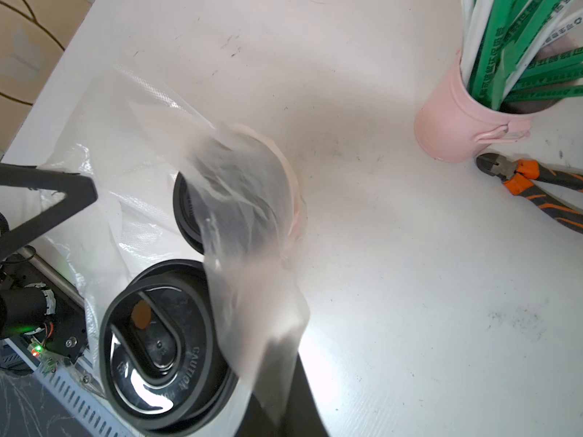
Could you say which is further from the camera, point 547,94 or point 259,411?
point 547,94

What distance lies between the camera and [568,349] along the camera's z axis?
0.962 feet

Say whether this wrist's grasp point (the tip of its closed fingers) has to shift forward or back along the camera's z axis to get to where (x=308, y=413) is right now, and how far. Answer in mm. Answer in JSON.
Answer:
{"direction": "back", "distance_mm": 32}

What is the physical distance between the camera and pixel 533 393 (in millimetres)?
292

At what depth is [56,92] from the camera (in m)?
0.42

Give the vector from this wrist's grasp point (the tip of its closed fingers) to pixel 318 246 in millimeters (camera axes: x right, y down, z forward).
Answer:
(41, -14, 241)

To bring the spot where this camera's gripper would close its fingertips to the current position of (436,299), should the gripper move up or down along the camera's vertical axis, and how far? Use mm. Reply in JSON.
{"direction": "down", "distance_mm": 44}

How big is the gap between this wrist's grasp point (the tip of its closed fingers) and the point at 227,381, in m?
0.03

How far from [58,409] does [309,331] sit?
388 mm

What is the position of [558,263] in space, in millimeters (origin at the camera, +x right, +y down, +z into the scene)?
(311, 49, 304)

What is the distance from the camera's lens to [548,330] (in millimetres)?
297

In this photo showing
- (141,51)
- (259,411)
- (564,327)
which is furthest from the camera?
(141,51)

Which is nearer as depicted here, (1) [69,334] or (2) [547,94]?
(2) [547,94]

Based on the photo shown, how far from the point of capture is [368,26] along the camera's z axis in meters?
0.37

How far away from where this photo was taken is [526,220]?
0.31m

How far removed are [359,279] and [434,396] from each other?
148 mm

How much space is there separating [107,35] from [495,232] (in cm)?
67.7

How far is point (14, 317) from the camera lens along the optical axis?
0.31m

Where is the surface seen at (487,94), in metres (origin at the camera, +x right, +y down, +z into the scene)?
(0.187, -0.112, 0.243)

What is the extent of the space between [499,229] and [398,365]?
0.20 m

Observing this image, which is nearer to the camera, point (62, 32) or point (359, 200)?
point (359, 200)

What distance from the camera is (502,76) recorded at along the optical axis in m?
0.23

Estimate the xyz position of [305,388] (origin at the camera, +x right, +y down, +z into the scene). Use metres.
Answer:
(0.004, 0.046, 0.072)

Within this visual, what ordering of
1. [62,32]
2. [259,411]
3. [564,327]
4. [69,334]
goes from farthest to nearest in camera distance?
[62,32]
[69,334]
[564,327]
[259,411]

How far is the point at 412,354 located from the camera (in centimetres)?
30.9

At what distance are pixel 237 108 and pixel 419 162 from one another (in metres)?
0.27

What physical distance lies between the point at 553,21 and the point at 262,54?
0.33m
